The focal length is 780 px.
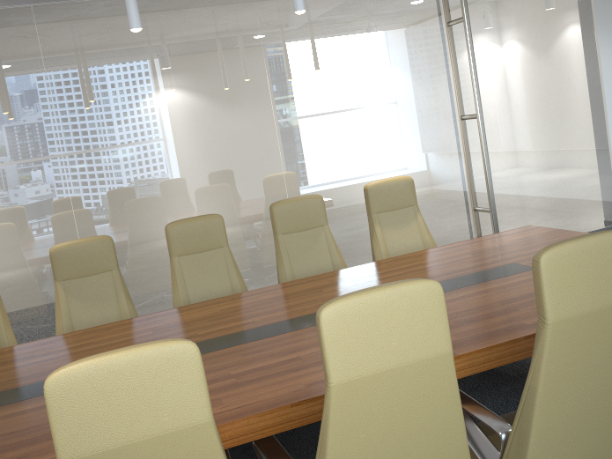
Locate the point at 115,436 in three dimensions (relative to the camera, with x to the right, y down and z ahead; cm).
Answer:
(-53, 58, 225)

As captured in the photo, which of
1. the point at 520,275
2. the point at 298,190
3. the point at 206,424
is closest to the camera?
the point at 206,424

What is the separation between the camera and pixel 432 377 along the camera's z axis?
2.56 metres

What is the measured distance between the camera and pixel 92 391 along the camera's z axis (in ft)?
7.28

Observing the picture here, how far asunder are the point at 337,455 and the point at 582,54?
7464 mm

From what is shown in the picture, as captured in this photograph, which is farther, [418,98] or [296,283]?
[418,98]

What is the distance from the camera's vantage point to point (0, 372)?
14.3 ft

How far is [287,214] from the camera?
5.95 m

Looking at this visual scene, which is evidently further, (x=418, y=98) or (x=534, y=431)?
(x=418, y=98)

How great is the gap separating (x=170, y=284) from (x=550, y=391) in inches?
206

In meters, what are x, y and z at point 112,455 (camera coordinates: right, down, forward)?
(-0.54, 0.63, 2.25)

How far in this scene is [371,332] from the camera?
8.07 ft

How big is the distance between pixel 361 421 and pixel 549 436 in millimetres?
793

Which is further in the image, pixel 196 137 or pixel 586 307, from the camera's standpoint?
pixel 196 137

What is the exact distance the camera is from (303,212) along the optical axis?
599 centimetres

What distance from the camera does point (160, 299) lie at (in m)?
7.50

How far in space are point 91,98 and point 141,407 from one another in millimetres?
5396

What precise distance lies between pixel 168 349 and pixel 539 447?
1443 millimetres

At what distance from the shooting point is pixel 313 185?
25.8 ft

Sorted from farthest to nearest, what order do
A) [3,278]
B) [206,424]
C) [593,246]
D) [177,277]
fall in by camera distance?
[3,278]
[177,277]
[593,246]
[206,424]

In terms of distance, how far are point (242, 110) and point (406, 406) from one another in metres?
5.40

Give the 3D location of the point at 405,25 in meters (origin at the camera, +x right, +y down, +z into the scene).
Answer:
(1.04, -2.13, 8.03)

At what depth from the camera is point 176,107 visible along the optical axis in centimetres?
740
